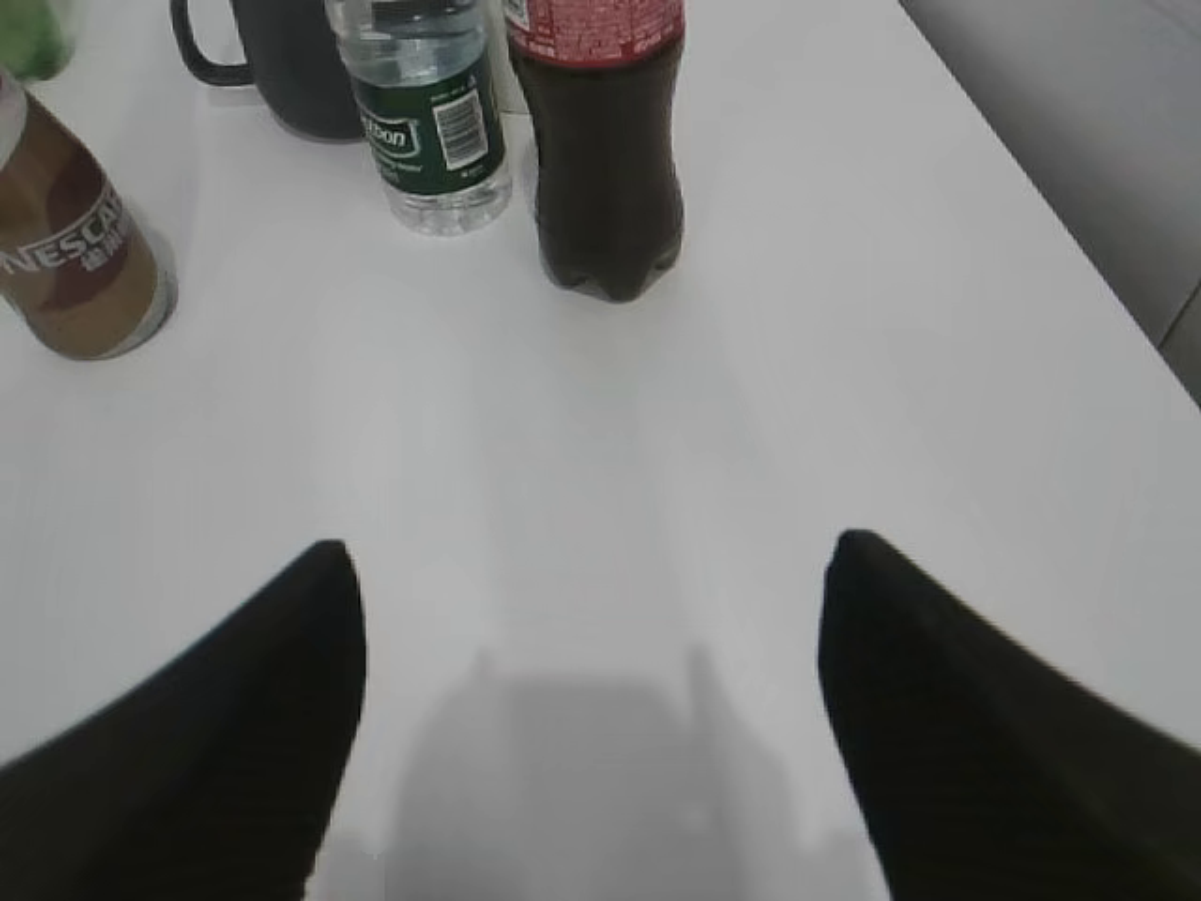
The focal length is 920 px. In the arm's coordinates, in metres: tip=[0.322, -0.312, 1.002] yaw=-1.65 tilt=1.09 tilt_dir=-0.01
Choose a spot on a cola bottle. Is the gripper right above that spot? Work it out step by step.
Cola bottle: pixel (597, 141)
Going straight down, the gripper lands at: (664, 868)
Error right in the picture ≈ -0.005 m
Error up in the picture ≈ 0.201 m
Picture right, in the arm's axes = (cos(yaw), sin(yaw)) = (cos(-1.65), sin(-1.65)) = (-0.079, -0.997)
Picture up, in the arm's axes = (-sin(yaw), cos(yaw)) = (0.997, -0.079)
Move = error right * picture right + error up * picture up = -0.005 * (-0.079, -0.997) + 0.201 * (0.997, -0.079) = (0.201, -0.011) m
Target = tip + move = (0.322, -0.312) + (0.201, -0.011) = (0.523, -0.323) m
Distance to move = sqrt(0.201^2 + (-0.011)^2) = 0.201 m
Lined up (within 0.02 m)? 0.201 >= 0.02, so no
